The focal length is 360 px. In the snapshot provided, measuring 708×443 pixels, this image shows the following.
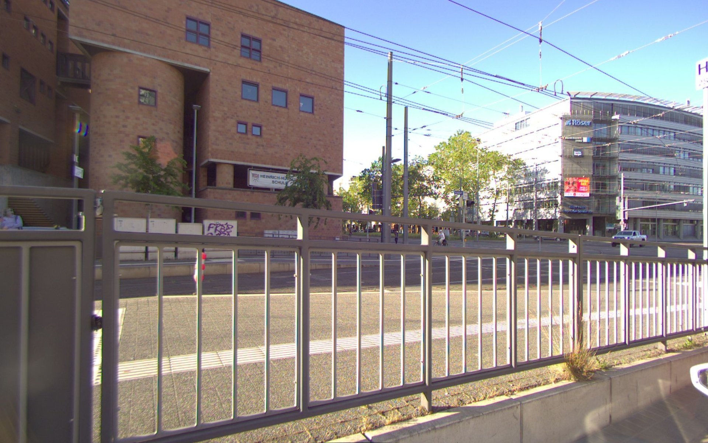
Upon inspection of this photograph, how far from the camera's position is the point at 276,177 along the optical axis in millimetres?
31139

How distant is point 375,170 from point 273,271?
63.8 metres

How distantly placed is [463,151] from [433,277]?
222ft

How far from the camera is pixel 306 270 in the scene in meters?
11.7

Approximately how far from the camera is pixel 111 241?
1164cm

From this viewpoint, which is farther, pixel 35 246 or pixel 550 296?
pixel 35 246

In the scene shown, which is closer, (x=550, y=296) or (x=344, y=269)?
(x=550, y=296)

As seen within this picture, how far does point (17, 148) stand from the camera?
1138 inches

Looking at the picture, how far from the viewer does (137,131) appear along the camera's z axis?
25.3m

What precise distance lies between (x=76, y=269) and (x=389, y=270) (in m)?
8.45

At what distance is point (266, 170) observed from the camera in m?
30.7

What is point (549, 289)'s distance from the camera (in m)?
7.30

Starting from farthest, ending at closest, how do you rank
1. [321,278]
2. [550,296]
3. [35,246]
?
1. [35,246]
2. [321,278]
3. [550,296]

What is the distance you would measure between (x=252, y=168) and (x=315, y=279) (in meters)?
22.5

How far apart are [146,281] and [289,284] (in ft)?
12.2

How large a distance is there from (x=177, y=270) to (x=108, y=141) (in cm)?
2005

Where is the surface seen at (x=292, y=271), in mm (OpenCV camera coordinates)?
(-1989, 1406, 11291)

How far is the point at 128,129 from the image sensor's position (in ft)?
82.2

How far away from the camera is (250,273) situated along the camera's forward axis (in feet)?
35.0

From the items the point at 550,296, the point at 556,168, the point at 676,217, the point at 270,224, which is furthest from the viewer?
the point at 676,217

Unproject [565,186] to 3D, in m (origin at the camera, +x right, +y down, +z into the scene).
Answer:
(37.43, -6.43, 65.02)

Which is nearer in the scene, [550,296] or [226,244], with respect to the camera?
[550,296]

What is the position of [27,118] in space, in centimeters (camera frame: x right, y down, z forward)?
(-2541, -782, 2799)
